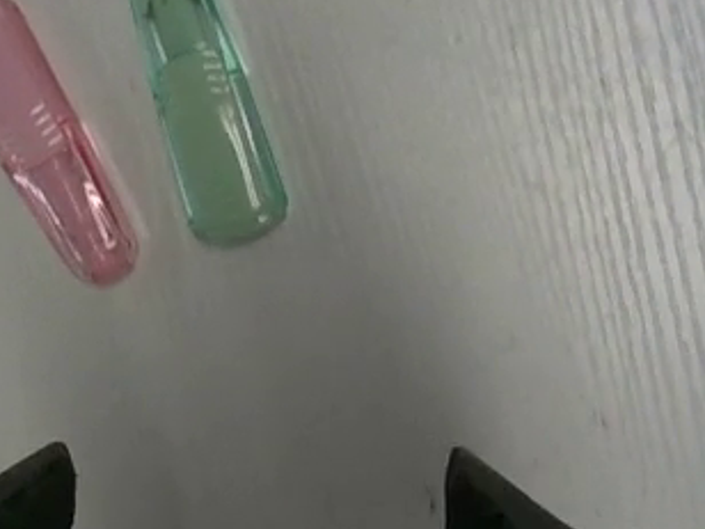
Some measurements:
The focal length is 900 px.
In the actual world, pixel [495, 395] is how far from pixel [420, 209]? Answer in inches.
The straight-line distance between pixel [495, 395] and pixel [420, 209] is 2.1 inches.
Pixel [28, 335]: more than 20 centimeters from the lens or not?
yep
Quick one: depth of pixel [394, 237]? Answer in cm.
In this image, the depth of pixel [394, 237] is roughly 24.8 centimeters.
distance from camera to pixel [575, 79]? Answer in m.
Pixel [575, 79] has a depth from the camera of 0.240 meters.
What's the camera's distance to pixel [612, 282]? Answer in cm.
Pixel [612, 282] appears at a camera distance of 24.1 centimeters.
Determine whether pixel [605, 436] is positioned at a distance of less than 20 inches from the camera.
yep
